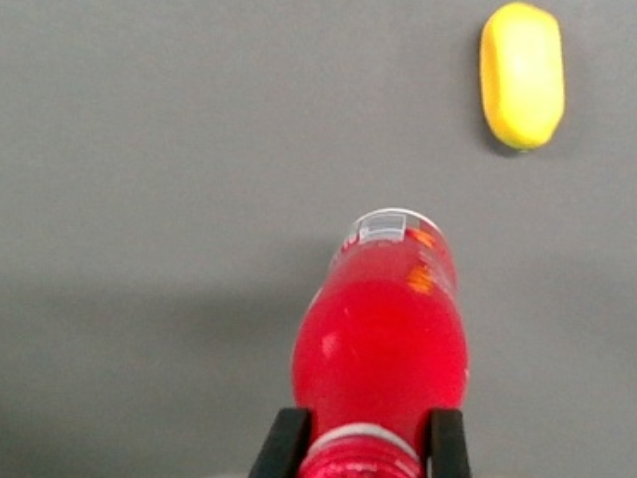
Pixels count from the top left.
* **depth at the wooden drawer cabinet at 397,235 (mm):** no wooden drawer cabinet visible
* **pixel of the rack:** not found
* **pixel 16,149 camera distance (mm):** 452
